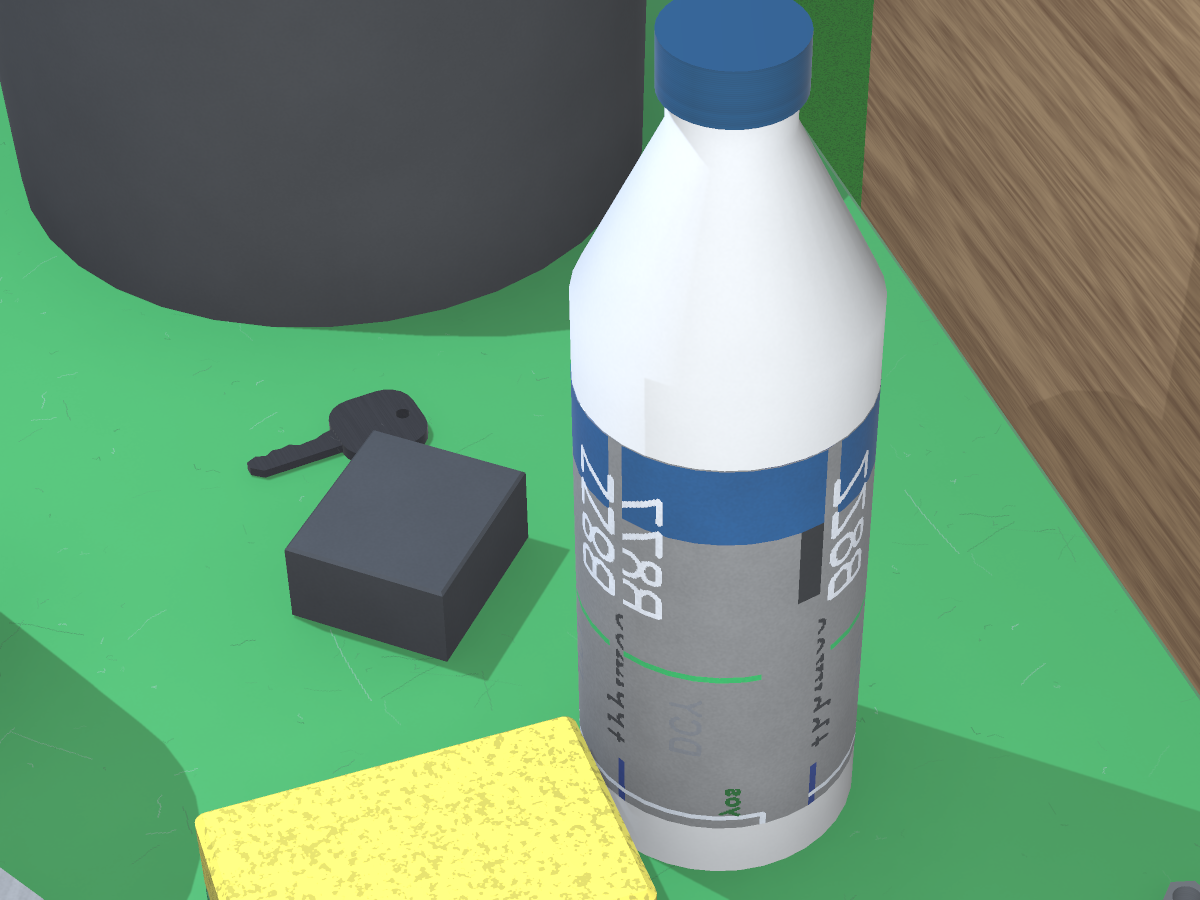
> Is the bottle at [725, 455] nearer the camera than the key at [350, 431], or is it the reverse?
The bottle.
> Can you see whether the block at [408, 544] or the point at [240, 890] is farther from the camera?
The block at [408, 544].
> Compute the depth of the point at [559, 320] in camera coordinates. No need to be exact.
Roughly 0.78m.
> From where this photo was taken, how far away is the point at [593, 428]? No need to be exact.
Roughly 0.55m.
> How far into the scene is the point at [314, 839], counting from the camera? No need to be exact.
Roughly 0.59m.
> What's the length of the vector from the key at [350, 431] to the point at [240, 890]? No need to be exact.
Roughly 0.18m.
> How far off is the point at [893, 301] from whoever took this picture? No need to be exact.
Roughly 0.78m.
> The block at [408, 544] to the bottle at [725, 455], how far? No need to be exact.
Roughly 0.15m.
